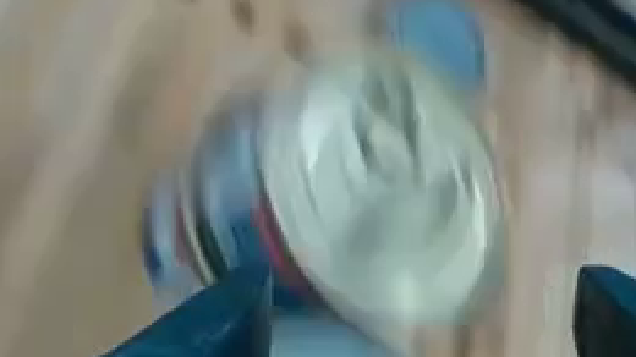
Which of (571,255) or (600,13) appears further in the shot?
(600,13)

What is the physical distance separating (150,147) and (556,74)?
0.509 m

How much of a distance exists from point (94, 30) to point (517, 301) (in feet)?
1.357

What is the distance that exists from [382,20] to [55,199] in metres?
0.385

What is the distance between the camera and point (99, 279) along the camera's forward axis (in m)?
0.256

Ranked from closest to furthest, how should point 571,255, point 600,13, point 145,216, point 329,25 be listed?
point 145,216 → point 329,25 → point 571,255 → point 600,13

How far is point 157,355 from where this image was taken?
0.242 feet

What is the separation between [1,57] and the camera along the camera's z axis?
0.844ft

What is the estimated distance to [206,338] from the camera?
0.077 meters

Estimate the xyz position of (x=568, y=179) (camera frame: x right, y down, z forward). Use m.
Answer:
(0.215, 0.001, 0.668)

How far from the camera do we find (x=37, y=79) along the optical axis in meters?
0.262

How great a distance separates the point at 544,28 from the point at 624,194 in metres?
0.168

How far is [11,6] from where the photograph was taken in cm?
26.3

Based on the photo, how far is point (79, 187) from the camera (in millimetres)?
261

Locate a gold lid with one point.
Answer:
[380, 184]

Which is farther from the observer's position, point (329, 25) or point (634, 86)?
point (634, 86)

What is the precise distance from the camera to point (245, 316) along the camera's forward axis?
0.280 feet

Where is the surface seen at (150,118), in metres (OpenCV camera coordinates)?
(-0.059, -0.021, 0.282)
